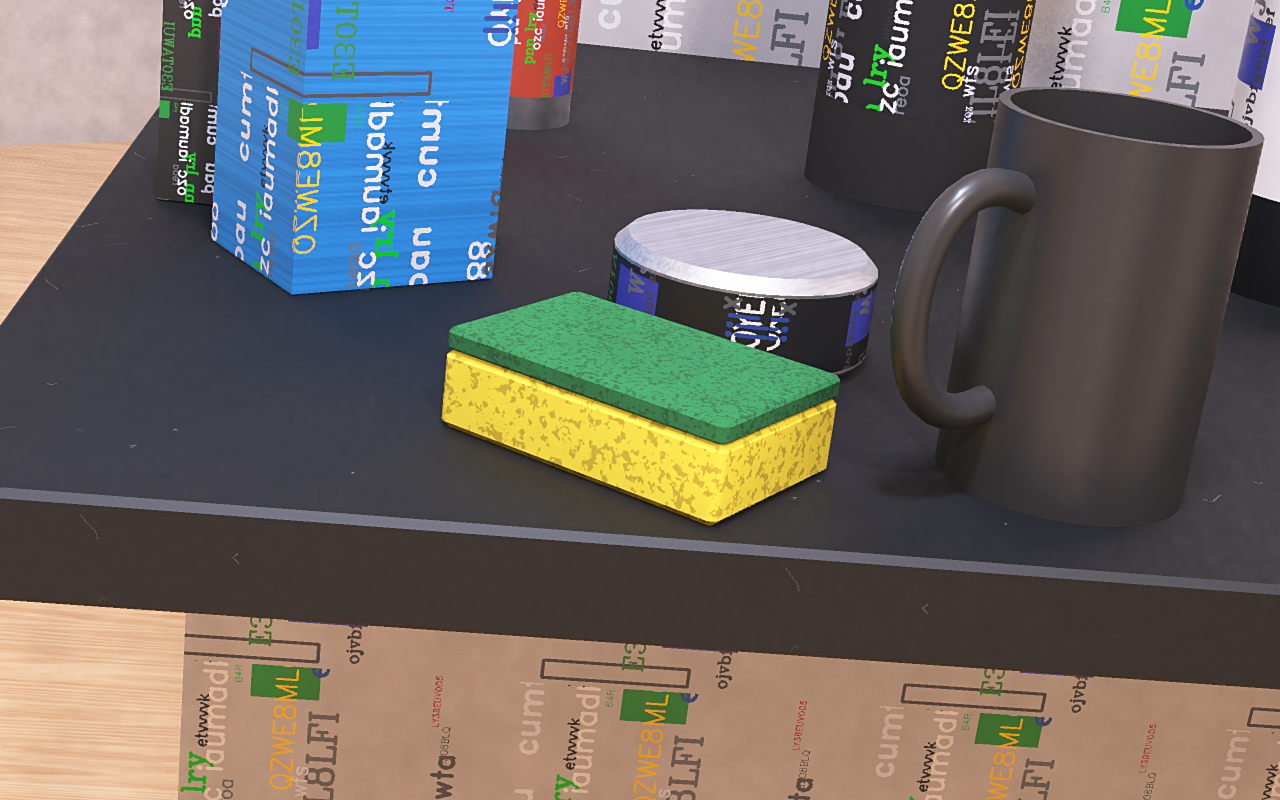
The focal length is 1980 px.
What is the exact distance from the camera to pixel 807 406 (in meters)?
0.525

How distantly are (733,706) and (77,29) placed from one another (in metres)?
3.034

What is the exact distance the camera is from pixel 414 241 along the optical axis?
2.162 feet

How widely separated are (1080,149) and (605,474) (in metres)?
0.147

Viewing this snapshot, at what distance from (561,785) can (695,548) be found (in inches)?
33.62

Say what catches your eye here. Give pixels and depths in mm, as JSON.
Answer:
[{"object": "sponge", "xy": [640, 404], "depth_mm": 506}, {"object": "can", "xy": [750, 282], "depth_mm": 596}]

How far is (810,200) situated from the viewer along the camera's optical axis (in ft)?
2.776

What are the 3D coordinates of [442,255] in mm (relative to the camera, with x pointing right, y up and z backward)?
(-66, 49, -667)

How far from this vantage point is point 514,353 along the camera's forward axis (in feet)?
1.727

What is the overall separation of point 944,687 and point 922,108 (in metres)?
0.577

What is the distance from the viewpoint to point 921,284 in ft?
1.656

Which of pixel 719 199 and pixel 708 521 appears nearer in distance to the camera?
pixel 708 521

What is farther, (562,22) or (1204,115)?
(562,22)

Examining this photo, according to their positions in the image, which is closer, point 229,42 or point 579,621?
point 579,621

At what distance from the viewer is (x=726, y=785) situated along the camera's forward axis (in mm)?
1326

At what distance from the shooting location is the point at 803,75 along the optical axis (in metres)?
1.127

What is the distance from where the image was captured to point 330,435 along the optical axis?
1.744 feet

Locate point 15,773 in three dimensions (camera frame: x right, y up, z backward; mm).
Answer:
(-575, -344, -1826)
